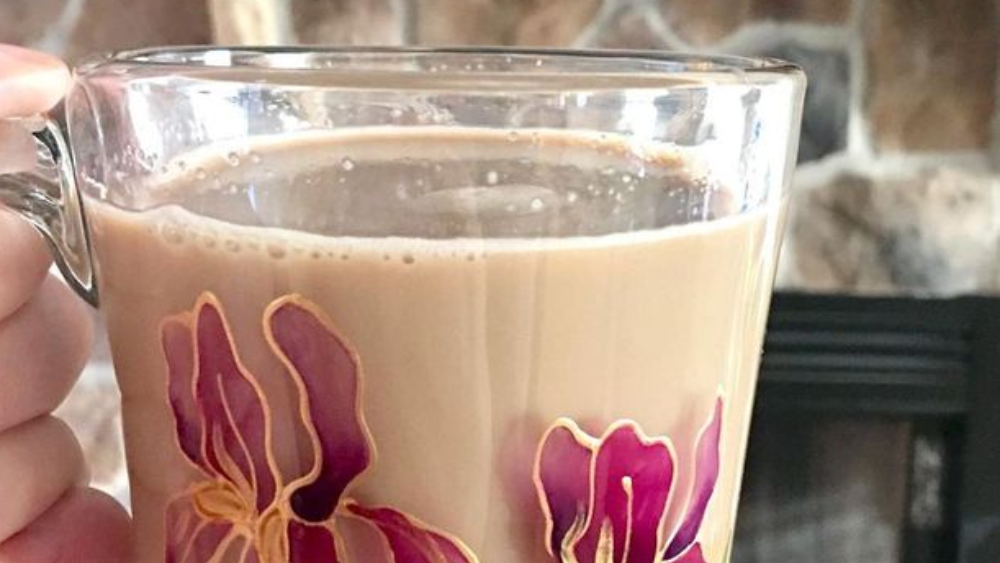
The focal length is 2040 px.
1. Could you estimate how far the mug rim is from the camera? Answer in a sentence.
The depth of the mug rim is 23.8 cm.
